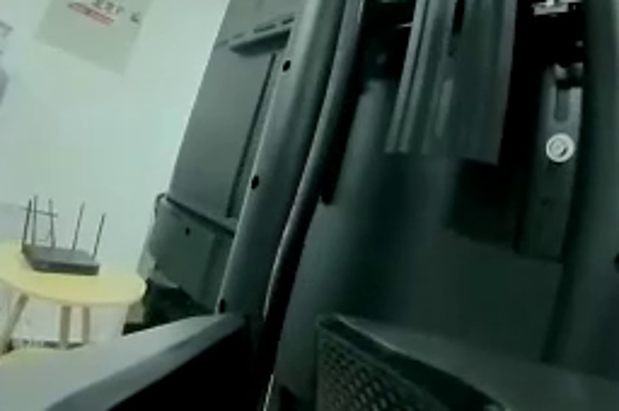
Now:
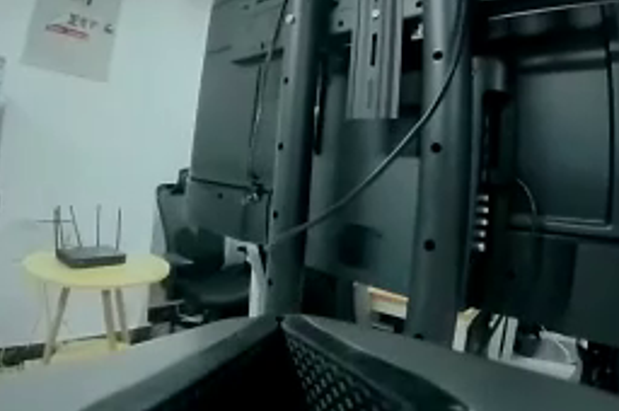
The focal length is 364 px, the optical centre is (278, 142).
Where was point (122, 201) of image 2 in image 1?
[109, 206]
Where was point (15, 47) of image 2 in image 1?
[30, 19]
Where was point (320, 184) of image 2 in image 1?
[320, 254]
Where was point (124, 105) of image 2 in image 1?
[138, 101]
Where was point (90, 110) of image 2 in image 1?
[100, 99]
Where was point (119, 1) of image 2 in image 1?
out of view
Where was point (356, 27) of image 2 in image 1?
out of view
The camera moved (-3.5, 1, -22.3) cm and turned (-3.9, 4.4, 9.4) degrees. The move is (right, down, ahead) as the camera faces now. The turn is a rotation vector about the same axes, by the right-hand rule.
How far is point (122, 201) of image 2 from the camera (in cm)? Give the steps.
In image 1: (109, 206)
Lens distortion: too large to triangulate
Depth by eye ≈ 198.5 cm
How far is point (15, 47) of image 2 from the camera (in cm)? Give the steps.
In image 1: (30, 19)
Lens distortion: too large to triangulate
Depth by eye ≈ 157.8 cm
